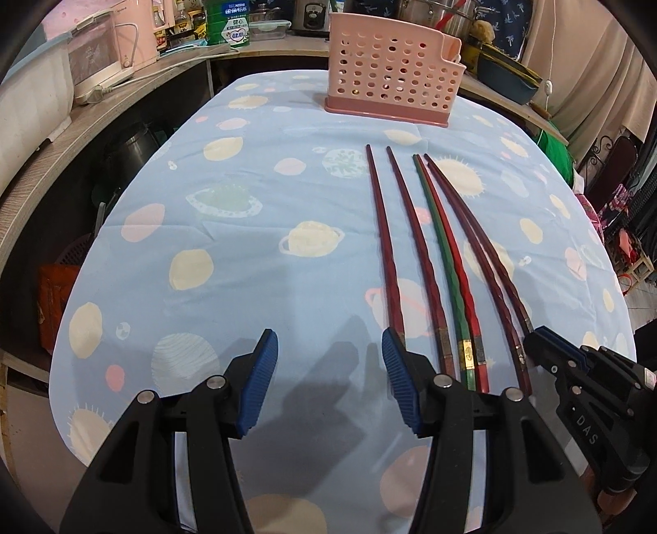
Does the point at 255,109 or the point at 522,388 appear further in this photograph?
the point at 255,109

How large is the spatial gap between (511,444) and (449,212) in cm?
19.8

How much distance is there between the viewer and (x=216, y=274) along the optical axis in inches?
6.17

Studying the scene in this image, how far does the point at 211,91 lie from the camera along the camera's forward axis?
0.513m

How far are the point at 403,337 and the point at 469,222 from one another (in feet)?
0.420

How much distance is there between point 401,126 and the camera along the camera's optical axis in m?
0.282

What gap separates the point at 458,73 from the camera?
231 mm

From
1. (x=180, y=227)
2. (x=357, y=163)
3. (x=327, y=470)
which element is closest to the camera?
(x=327, y=470)

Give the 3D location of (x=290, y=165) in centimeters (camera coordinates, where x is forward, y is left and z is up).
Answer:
(22.1, 3.6, 9.5)

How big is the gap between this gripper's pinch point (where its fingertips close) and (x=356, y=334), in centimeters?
2.1

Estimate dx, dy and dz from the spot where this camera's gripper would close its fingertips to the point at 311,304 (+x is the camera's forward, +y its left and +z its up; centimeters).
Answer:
(2.1, 1.0, 1.2)

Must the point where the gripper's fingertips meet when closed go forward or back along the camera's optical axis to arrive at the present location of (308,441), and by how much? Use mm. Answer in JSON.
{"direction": "back", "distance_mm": 22}

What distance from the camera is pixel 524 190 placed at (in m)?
0.241

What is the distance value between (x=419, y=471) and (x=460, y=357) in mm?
75

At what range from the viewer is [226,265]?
16.1cm

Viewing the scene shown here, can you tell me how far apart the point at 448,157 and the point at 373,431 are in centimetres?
28.2

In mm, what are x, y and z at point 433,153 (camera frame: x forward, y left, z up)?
(252, -121, 130)

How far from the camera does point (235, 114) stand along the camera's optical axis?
284 mm

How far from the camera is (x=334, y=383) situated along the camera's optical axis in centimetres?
12.7

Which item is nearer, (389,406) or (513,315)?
(389,406)

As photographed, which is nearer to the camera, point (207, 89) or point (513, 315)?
point (513, 315)

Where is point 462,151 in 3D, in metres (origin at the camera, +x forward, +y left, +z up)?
(0.263, -0.168, 0.145)

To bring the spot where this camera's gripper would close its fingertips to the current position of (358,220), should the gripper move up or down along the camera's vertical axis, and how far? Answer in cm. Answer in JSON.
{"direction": "up", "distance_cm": 7.0}

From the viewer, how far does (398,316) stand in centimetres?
15.0

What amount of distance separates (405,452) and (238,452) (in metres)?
0.091

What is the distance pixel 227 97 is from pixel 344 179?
11.58 inches

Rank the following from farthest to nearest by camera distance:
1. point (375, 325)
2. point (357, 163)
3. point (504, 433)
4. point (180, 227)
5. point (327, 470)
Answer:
1. point (357, 163)
2. point (180, 227)
3. point (375, 325)
4. point (327, 470)
5. point (504, 433)
